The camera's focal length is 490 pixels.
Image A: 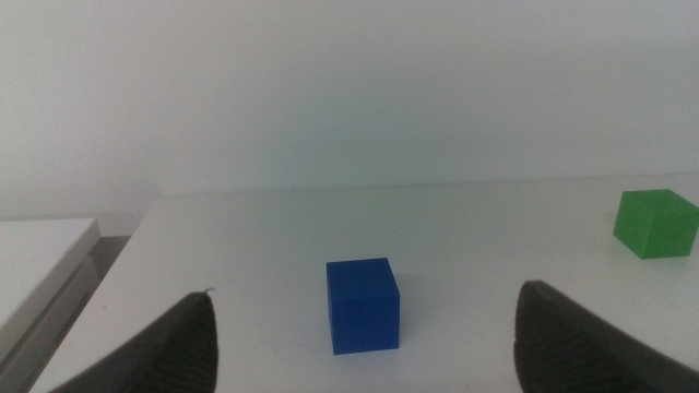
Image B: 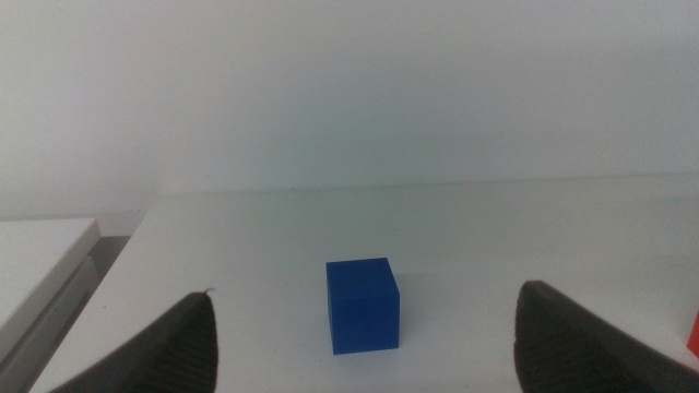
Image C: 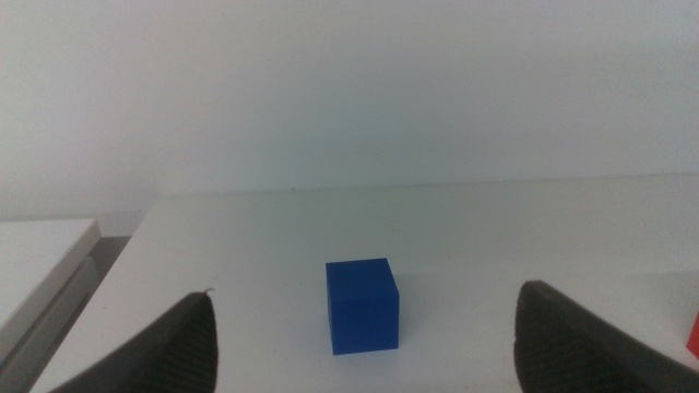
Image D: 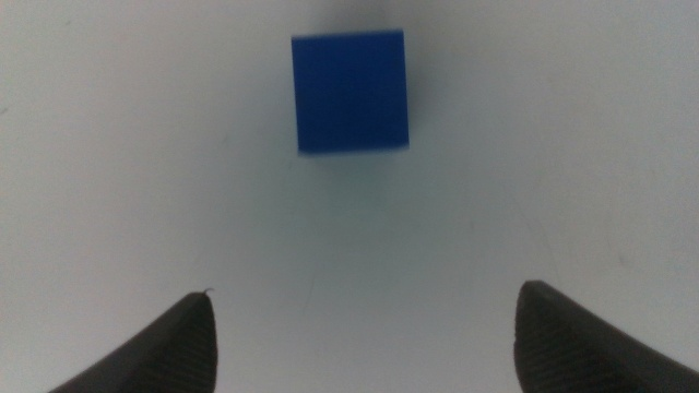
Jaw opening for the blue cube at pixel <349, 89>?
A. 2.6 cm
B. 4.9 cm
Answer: B
